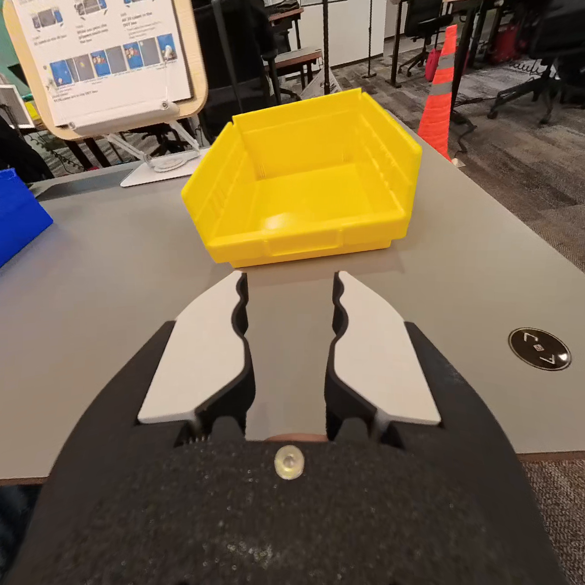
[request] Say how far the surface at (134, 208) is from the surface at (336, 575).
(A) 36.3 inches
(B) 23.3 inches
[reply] (B)
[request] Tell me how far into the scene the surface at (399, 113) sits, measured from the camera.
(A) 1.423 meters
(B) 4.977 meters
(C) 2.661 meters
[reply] (C)
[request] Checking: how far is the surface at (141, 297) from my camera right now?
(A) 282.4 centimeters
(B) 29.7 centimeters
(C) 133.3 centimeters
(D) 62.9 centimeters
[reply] (B)
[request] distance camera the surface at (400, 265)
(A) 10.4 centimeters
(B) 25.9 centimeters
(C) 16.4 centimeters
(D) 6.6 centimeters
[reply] (B)
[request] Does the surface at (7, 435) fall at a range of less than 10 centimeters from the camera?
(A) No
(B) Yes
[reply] (A)
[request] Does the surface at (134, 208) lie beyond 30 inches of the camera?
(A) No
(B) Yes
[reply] (A)
